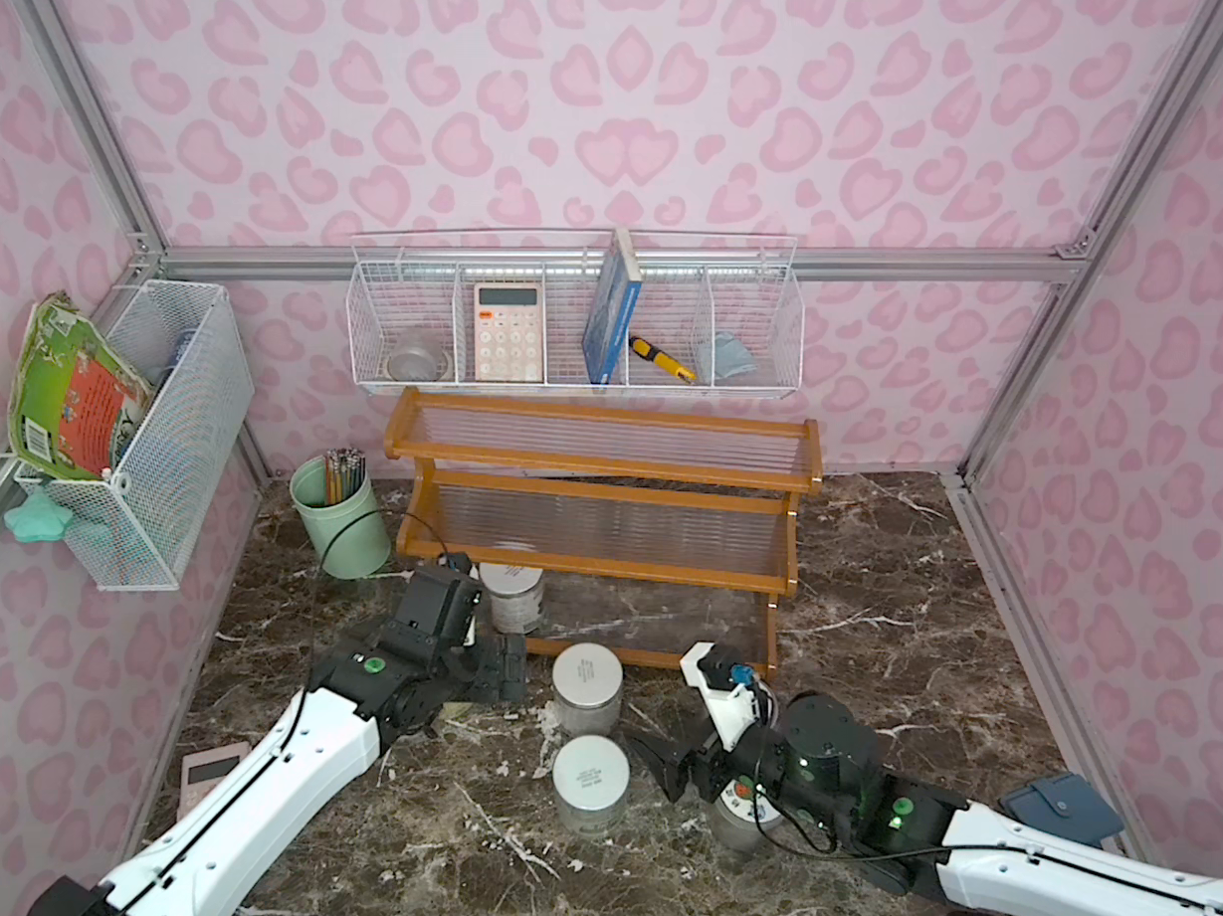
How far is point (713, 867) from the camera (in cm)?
83.8
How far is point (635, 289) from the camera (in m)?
0.853
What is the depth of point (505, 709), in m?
0.966
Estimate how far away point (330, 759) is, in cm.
50.4
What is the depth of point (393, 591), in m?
1.091
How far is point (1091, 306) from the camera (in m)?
0.991
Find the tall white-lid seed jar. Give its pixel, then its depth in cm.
(588, 676), 88.1 cm
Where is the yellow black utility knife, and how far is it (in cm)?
(640, 345), 100.0 cm
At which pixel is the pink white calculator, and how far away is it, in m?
(509, 320), 0.956 m
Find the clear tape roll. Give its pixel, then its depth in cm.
(411, 363), 98.0 cm
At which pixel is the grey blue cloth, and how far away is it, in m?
(731, 358), 1.025 m
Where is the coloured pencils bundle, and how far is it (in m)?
(344, 467), 1.009 m
